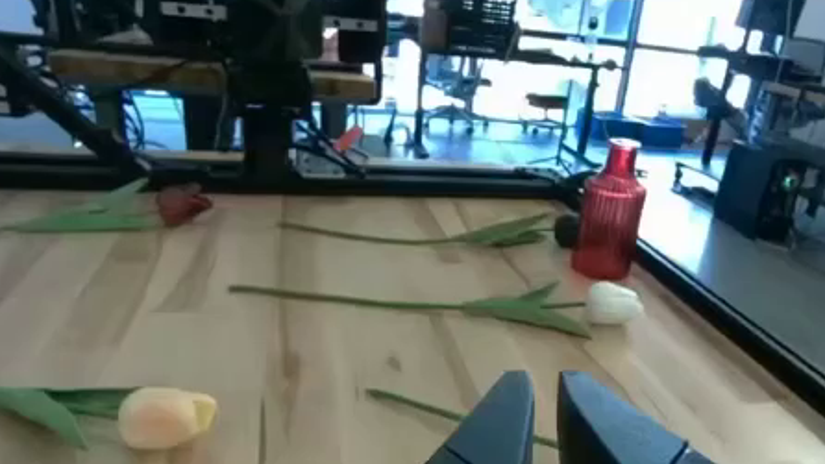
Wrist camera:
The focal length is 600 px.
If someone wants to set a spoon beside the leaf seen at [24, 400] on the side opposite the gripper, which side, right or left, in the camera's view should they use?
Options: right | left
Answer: left
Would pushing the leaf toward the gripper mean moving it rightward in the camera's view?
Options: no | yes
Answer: yes
